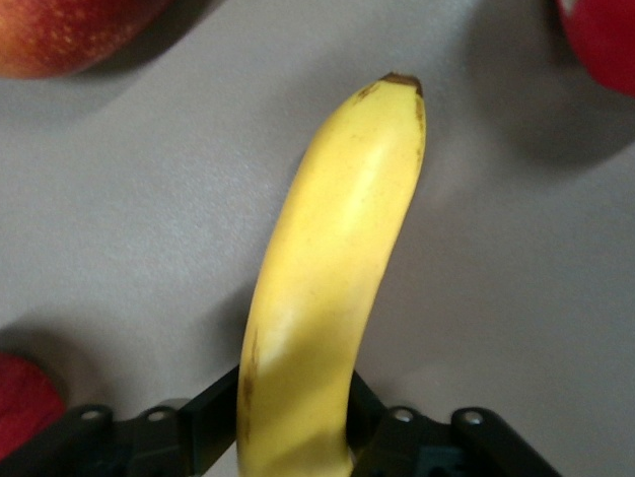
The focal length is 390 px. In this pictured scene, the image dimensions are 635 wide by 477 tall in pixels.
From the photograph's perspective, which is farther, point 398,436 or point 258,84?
point 258,84

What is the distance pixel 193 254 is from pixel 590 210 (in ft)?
0.508

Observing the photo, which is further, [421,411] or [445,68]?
[421,411]

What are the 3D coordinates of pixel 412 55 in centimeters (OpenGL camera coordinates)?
(3.4, 6.5, -14.0)

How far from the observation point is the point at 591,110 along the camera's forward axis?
0.456ft

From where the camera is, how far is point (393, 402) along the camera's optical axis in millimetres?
167

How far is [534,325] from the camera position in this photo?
0.156 metres

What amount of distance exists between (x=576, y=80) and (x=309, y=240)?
112mm

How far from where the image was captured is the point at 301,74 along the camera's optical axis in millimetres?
143

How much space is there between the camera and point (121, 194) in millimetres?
157

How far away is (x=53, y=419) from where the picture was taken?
154mm

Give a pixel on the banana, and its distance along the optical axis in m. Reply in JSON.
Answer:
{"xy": [341, 250], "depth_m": 0.110}

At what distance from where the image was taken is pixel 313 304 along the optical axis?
11.1 centimetres

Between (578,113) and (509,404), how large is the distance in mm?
118

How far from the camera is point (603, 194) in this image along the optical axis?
0.475 ft

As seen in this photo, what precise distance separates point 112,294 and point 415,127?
5.45 inches

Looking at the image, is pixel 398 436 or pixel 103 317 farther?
pixel 103 317

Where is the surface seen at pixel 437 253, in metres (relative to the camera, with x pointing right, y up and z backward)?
(0.047, -0.006, -0.153)
